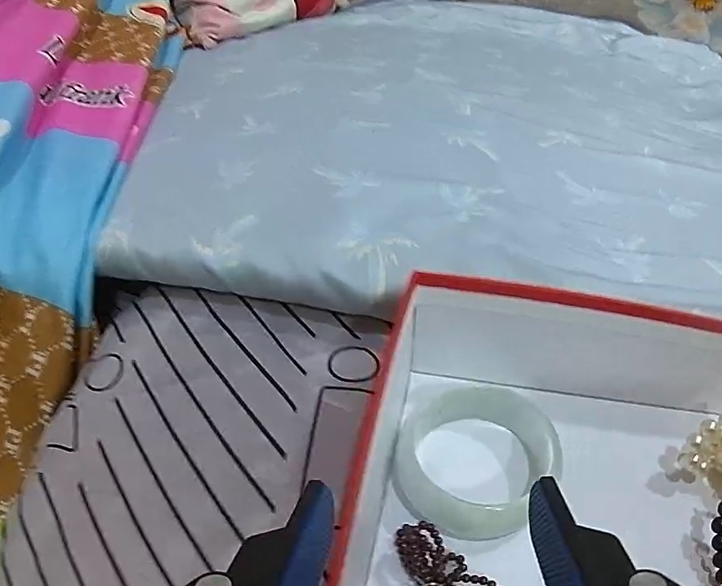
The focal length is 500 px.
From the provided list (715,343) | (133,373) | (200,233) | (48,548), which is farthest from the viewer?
(200,233)

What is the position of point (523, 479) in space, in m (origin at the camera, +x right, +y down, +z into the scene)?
(0.072, 0.083, 0.205)

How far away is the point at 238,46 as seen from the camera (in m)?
0.624

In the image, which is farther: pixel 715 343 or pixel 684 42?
pixel 684 42

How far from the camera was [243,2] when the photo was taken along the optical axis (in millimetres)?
644

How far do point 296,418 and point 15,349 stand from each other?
0.649 feet

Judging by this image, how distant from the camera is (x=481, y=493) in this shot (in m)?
0.201

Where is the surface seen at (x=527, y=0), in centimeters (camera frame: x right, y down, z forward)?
(29.1, -57.1, 80.6)

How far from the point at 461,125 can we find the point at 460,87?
10.6 centimetres

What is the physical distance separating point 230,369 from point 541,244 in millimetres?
190

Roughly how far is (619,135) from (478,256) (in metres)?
0.274

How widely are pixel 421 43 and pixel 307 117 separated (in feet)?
1.022

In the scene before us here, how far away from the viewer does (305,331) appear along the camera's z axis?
0.276 m

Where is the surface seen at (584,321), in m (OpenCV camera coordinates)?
(0.101, 0.012, 0.212)

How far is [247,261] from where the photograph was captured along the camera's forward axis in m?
0.272

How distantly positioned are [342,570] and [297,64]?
1.795 ft

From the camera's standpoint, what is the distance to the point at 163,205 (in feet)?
1.033

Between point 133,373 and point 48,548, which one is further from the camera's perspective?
point 133,373

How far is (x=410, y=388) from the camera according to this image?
0.793ft

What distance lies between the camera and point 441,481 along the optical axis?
0.207m

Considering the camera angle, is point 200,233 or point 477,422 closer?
point 477,422

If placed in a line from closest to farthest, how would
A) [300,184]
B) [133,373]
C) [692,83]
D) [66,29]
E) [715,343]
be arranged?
1. [715,343]
2. [133,373]
3. [300,184]
4. [66,29]
5. [692,83]

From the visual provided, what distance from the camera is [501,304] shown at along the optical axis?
8.55 inches
